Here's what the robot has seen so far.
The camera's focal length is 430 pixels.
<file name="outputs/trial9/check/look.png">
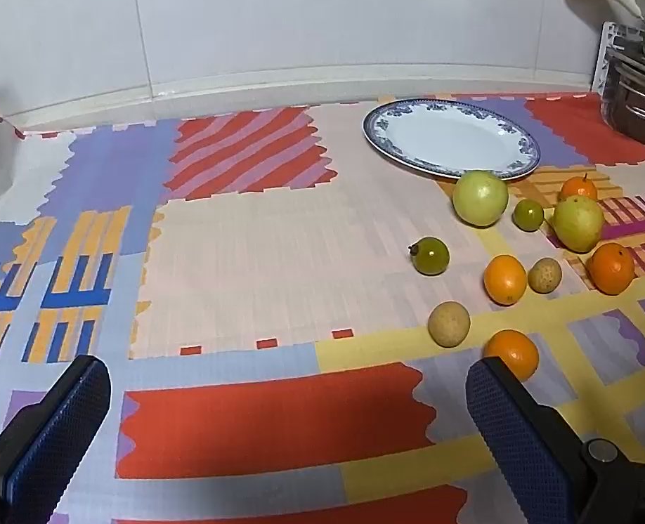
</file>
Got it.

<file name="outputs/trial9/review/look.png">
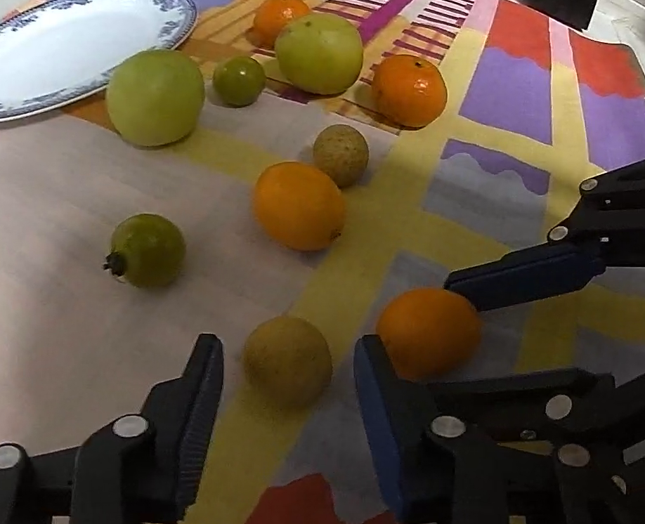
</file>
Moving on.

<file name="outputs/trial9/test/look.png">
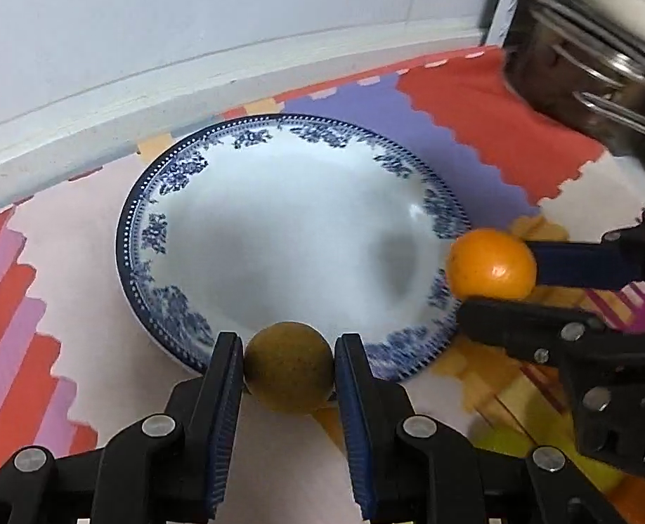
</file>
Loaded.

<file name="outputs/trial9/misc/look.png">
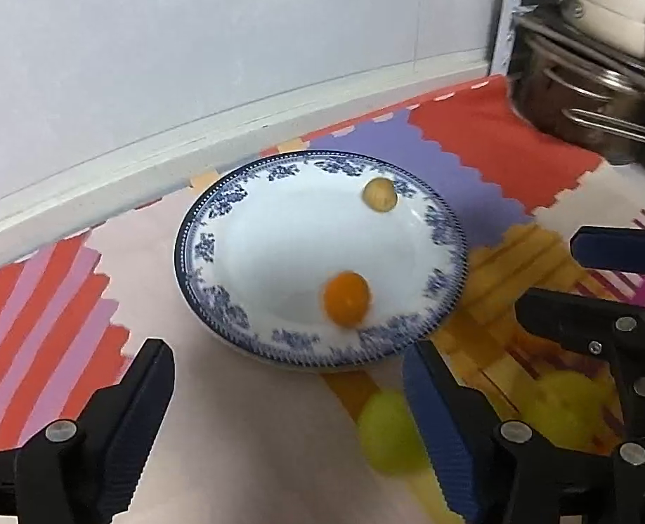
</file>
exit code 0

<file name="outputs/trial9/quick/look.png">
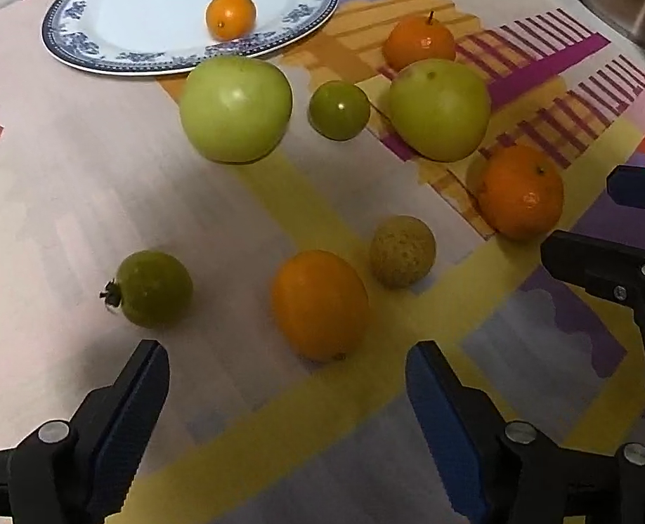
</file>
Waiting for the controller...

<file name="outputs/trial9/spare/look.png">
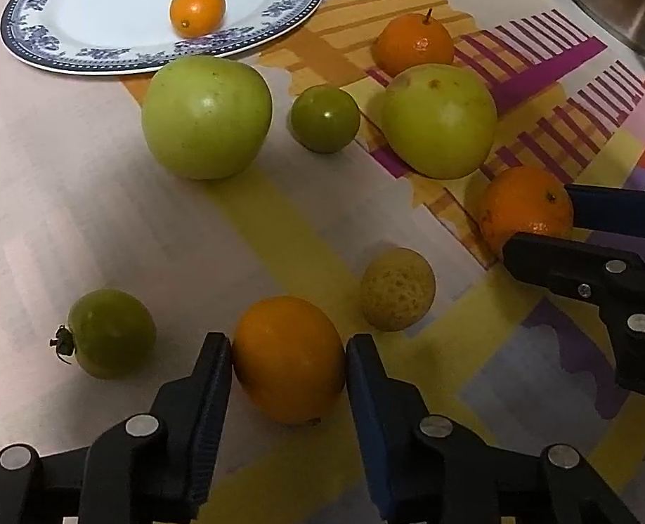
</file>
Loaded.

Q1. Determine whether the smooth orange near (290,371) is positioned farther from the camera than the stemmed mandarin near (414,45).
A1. No.

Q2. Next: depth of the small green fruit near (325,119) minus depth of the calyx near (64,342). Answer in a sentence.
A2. The difference in camera distance, the small green fruit near (325,119) minus the calyx near (64,342), is 5.9 centimeters.

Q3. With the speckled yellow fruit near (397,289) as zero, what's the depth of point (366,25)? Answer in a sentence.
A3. Relative to the speckled yellow fruit near (397,289), point (366,25) is further back by 10.7 centimeters.

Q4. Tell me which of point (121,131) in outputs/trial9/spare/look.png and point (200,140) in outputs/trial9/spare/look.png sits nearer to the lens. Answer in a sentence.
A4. From the camera's viewpoint, the closer of point (121,131) in outputs/trial9/spare/look.png and point (200,140) in outputs/trial9/spare/look.png is point (200,140) in outputs/trial9/spare/look.png.

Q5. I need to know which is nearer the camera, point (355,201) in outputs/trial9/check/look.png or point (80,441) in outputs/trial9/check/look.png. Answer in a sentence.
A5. The nearer to the camera, of point (355,201) in outputs/trial9/check/look.png and point (80,441) in outputs/trial9/check/look.png, is point (80,441) in outputs/trial9/check/look.png.

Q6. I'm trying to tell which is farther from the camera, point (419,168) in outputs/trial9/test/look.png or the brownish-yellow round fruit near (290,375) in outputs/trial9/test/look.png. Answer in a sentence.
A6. Of the two, point (419,168) in outputs/trial9/test/look.png and the brownish-yellow round fruit near (290,375) in outputs/trial9/test/look.png, the farther is point (419,168) in outputs/trial9/test/look.png.

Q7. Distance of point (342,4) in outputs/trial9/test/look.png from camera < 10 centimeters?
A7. No.

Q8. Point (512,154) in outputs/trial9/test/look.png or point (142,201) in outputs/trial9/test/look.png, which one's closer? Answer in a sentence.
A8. From the camera's viewpoint, the closer of point (142,201) in outputs/trial9/test/look.png and point (512,154) in outputs/trial9/test/look.png is point (142,201) in outputs/trial9/test/look.png.

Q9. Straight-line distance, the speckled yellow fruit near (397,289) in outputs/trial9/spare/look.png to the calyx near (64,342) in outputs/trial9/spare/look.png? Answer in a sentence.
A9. The vector from the speckled yellow fruit near (397,289) in outputs/trial9/spare/look.png to the calyx near (64,342) in outputs/trial9/spare/look.png has a length of 10.4 centimeters.

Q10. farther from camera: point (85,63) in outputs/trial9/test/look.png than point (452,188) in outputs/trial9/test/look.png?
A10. No.

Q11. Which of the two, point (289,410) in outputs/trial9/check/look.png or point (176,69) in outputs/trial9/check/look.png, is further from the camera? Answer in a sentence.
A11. Between point (176,69) in outputs/trial9/check/look.png and point (289,410) in outputs/trial9/check/look.png, the one that lies farther from the camera is point (176,69) in outputs/trial9/check/look.png.

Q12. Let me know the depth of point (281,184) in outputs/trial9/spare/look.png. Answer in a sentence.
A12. The estimated depth of point (281,184) in outputs/trial9/spare/look.png from the camera is 17.4 centimeters.

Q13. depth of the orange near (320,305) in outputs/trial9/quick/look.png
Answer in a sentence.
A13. The z-distance from the camera to the orange near (320,305) in outputs/trial9/quick/look.png is 13.7 centimeters.

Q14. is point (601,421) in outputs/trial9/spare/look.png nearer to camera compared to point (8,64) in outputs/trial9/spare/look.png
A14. Yes.

